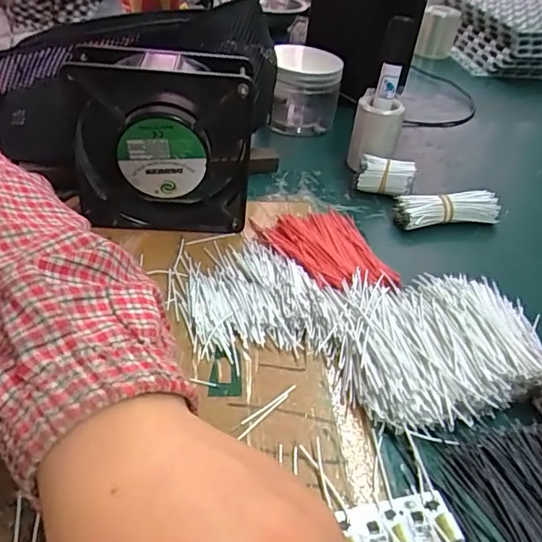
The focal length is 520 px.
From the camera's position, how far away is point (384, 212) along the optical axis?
0.442m

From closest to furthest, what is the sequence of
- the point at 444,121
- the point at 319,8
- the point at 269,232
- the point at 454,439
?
the point at 454,439
the point at 269,232
the point at 444,121
the point at 319,8

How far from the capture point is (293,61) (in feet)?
1.714

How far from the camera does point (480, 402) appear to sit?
283 millimetres

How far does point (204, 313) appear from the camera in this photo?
326mm

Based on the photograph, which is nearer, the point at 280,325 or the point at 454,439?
the point at 454,439

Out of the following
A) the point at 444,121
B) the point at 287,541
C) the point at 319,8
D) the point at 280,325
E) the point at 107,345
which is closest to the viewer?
the point at 287,541

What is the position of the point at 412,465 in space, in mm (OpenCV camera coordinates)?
(72, 99, 264)

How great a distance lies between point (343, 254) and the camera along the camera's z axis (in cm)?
37.6

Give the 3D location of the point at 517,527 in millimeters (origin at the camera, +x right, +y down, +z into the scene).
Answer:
(115, 120, 242)

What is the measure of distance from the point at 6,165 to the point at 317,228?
0.217 m

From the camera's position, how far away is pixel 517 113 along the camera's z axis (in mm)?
649

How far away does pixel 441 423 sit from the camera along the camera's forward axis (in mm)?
275

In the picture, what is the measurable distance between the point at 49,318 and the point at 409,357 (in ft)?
0.636

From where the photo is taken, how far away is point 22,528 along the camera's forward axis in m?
0.223

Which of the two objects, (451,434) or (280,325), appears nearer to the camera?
(451,434)

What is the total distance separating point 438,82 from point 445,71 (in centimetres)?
3.5

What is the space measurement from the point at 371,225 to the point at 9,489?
1.038 ft

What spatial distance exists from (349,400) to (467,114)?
448mm

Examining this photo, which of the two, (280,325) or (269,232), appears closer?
(280,325)

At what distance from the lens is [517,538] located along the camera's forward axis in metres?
0.238

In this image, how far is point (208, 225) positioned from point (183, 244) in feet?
0.089

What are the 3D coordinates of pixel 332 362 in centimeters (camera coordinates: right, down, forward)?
(3.7, 5.4, 30.6)
